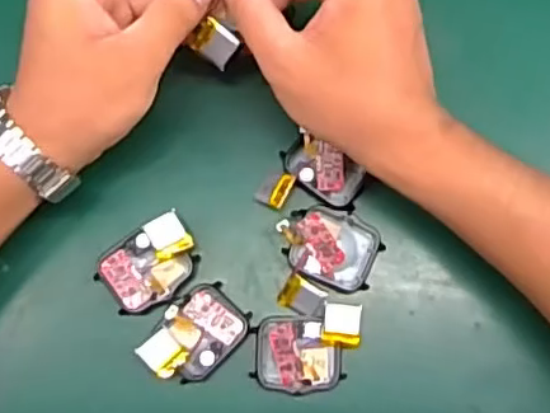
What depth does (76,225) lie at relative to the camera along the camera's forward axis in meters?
0.394

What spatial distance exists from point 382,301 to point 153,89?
16.1cm

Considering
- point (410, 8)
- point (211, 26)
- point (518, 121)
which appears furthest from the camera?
point (518, 121)

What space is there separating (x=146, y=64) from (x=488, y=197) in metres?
0.167

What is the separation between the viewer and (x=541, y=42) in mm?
413

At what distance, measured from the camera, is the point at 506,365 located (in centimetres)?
37.8

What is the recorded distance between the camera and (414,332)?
38.6 cm

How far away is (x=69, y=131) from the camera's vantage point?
13.46 inches

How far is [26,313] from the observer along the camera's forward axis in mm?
389

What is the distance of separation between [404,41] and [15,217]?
0.653 ft

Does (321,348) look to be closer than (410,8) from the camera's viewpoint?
No

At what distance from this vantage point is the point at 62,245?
39.2 cm

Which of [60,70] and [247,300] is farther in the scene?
[247,300]

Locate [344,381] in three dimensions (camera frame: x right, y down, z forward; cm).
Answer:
(3.7, 9.2, 38.2)

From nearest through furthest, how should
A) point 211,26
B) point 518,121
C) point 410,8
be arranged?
point 410,8 < point 211,26 < point 518,121

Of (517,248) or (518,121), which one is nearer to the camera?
(517,248)

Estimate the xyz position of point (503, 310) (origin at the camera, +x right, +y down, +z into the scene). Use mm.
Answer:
(122, 56, 383)

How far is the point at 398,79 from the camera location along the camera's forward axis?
319 mm

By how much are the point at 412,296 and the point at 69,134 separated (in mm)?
192

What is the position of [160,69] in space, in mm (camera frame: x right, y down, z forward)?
(-53, -64, 346)

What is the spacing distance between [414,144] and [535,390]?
0.499 ft

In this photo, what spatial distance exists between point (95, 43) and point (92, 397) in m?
0.177

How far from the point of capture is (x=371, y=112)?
0.320m
